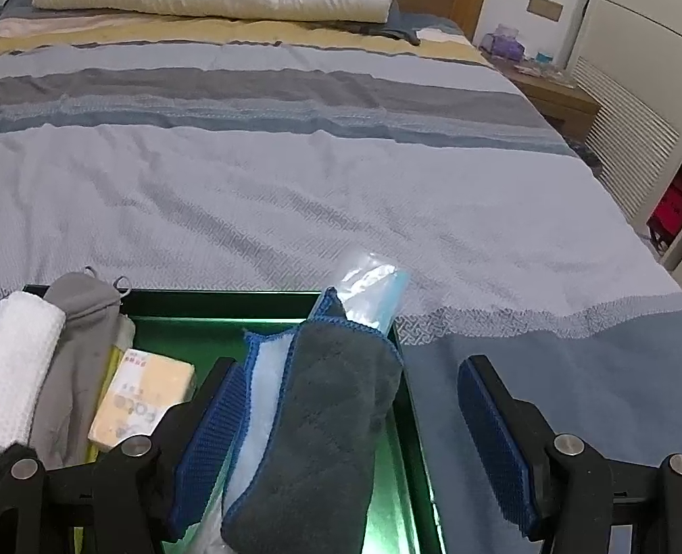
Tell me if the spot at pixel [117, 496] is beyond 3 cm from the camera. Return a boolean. True
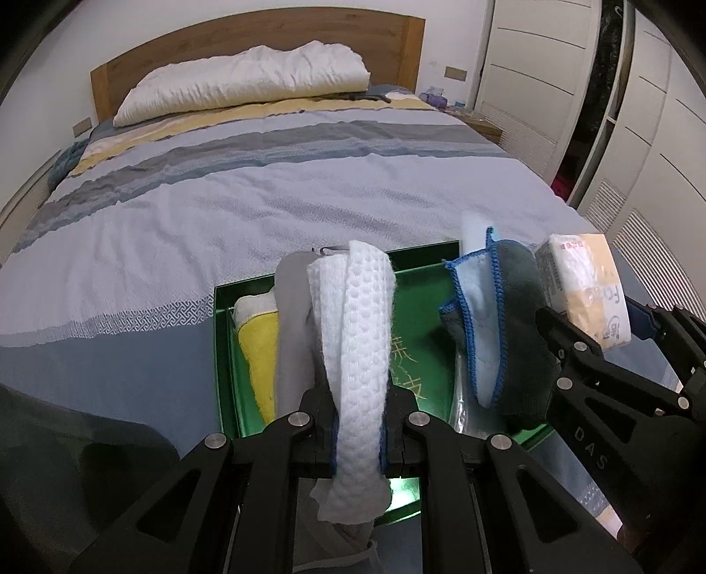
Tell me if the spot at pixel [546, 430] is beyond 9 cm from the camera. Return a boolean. True
